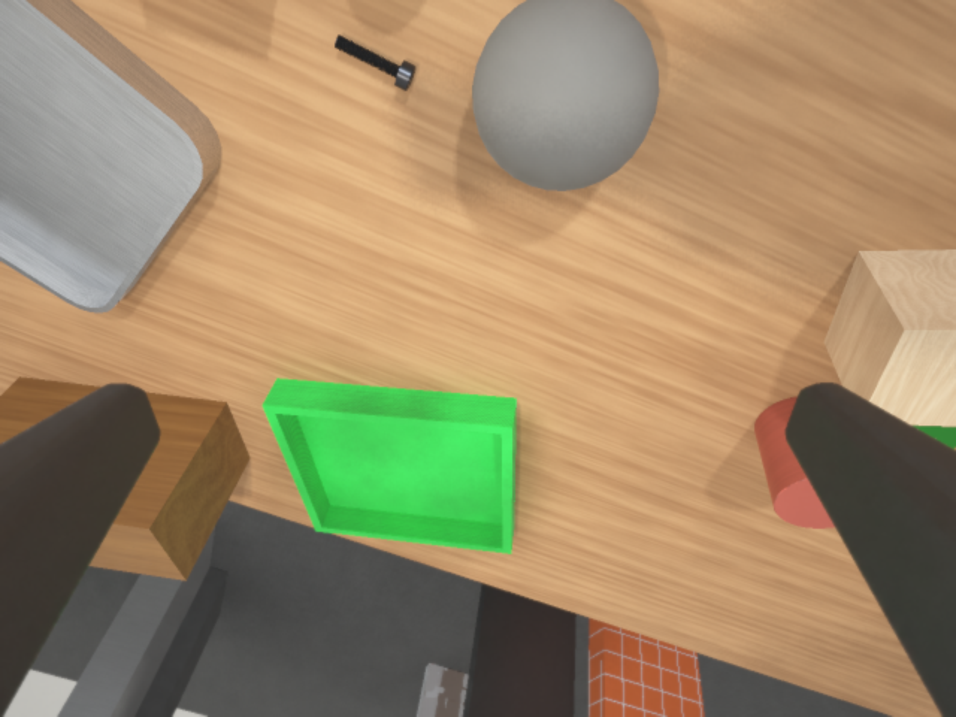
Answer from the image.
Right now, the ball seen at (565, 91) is 0.108 m from the gripper tips.
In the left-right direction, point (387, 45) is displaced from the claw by 0.031 m to the left.
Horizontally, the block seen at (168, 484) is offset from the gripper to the left.
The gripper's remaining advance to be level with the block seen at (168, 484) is 0.162 m.
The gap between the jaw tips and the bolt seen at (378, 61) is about 0.167 m.
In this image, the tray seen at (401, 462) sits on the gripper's left.
